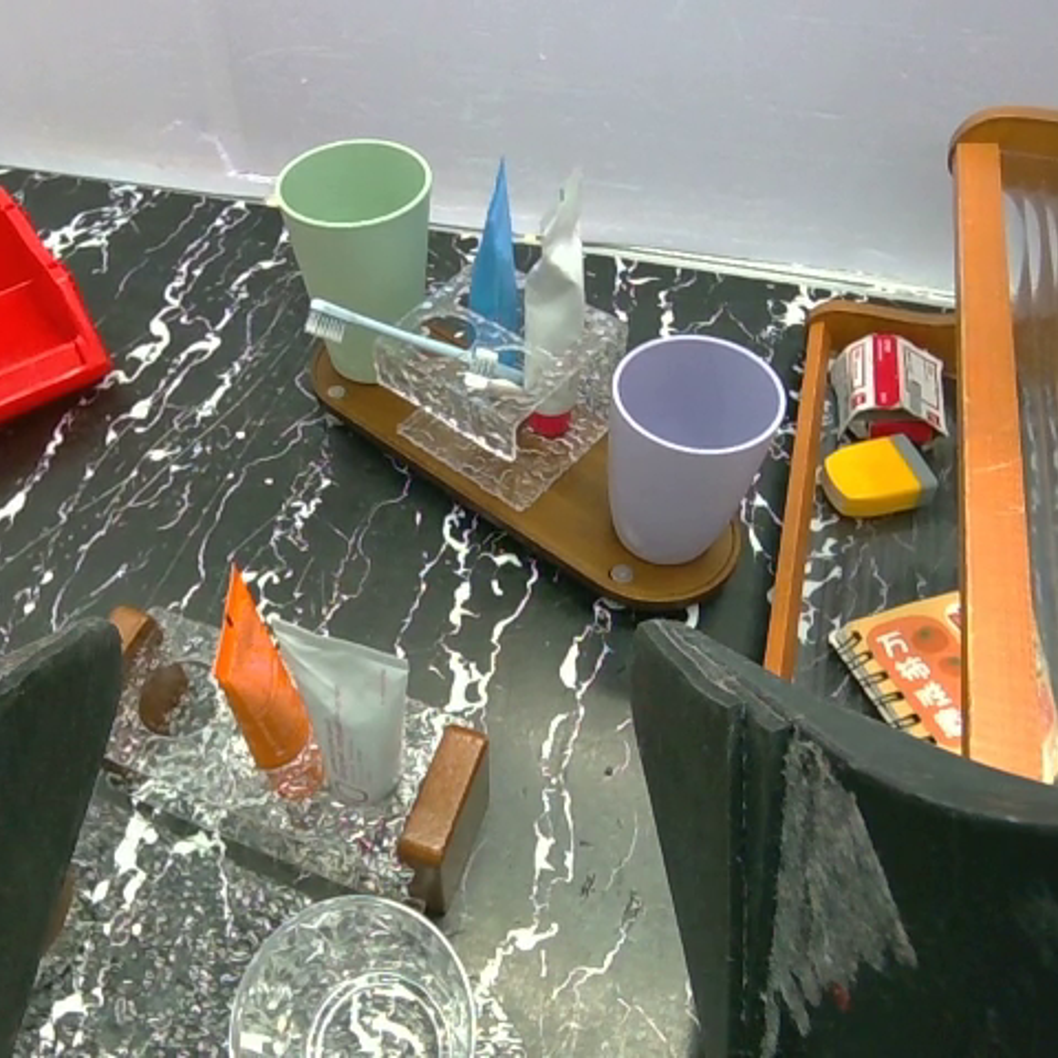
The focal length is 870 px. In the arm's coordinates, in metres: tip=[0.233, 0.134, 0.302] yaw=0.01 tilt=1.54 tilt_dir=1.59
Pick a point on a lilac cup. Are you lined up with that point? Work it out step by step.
Lilac cup: pixel (699, 402)
Going straight down, the gripper lands at: (443, 944)
Error right in the image ≈ 0.137 m
Error up in the image ≈ 0.240 m
Image right, in the arm's axes = (cos(yaw), sin(yaw)) = (cos(0.01), sin(0.01)) = (1.000, 0.010)
Image up, in the arm's axes = (-sin(yaw), cos(yaw)) = (-0.010, 1.000)
Move = error right × image right + error up × image up = 0.137 × (1.000, 0.010) + 0.240 × (-0.010, 1.000) = (0.135, 0.241) m
New position = tip + move = (0.233, 0.134) + (0.135, 0.241) = (0.368, 0.375) m
Distance to move = √(0.135² + 0.241²) = 0.276 m
Lined up (within 0.02 m)? 0.276 ≥ 0.02, so no
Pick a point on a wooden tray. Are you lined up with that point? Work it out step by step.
Wooden tray: pixel (567, 527)
Going straight down, the gripper lands at: (443, 944)
Error right in the image ≈ 0.074 m
Error up in the image ≈ 0.223 m
Image right, in the arm's axes = (cos(yaw), sin(yaw)) = (cos(0.01), sin(0.01)) = (1.000, 0.010)
Image up, in the arm's axes = (-sin(yaw), cos(yaw)) = (-0.010, 1.000)
Move = error right × image right + error up × image up = 0.074 × (1.000, 0.010) + 0.223 × (-0.010, 1.000) = (0.072, 0.224) m
New position = tip + move = (0.233, 0.134) + (0.072, 0.224) = (0.305, 0.358) m
Distance to move = √(0.072² + 0.224²) = 0.235 m
Lined up (within 0.02 m)? 0.235 ≥ 0.02, so no
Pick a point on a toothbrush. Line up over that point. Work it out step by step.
Toothbrush: pixel (327, 320)
Going straight down, the gripper lands at: (443, 944)
Error right in the image ≈ -0.044 m
Error up in the image ≈ 0.265 m
Image right, in the arm's axes = (cos(yaw), sin(yaw)) = (cos(0.01), sin(0.01)) = (1.000, 0.010)
Image up, in the arm's axes = (-sin(yaw), cos(yaw)) = (-0.010, 1.000)
Move = error right × image right + error up × image up = -0.044 × (1.000, 0.010) + 0.265 × (-0.010, 1.000) = (-0.047, 0.265) m
New position = tip + move = (0.233, 0.134) + (-0.047, 0.265) = (0.186, 0.399) m
Distance to move = √((-0.047)² + 0.265²) = 0.269 m
Lined up before moving (within 0.02 m)? 0.269 ≥ 0.02, so no
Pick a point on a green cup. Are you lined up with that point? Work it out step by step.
Green cup: pixel (353, 199)
Going straight down, the gripper lands at: (443, 944)
Error right in the image ≈ -0.039 m
Error up in the image ≈ 0.402 m
Image right, in the arm's axes = (cos(yaw), sin(yaw)) = (cos(0.01), sin(0.01)) = (1.000, 0.010)
Image up, in the arm's axes = (-sin(yaw), cos(yaw)) = (-0.010, 1.000)
Move = error right × image right + error up × image up = -0.039 × (1.000, 0.010) + 0.402 × (-0.010, 1.000) = (-0.043, 0.402) m
New position = tip + move = (0.233, 0.134) + (-0.043, 0.402) = (0.190, 0.536) m
Distance to move = √((-0.043)² + 0.402²) = 0.404 m
Lined up (within 0.02 m)? 0.404 ≥ 0.02, so no
